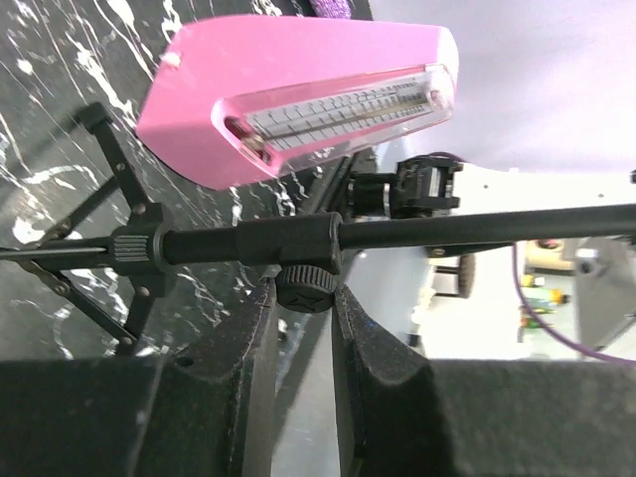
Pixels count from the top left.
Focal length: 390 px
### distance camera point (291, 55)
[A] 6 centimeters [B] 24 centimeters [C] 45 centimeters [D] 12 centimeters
B

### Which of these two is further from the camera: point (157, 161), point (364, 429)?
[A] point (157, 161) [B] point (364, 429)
A

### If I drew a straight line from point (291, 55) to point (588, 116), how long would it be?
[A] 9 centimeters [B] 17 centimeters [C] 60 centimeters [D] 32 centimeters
C

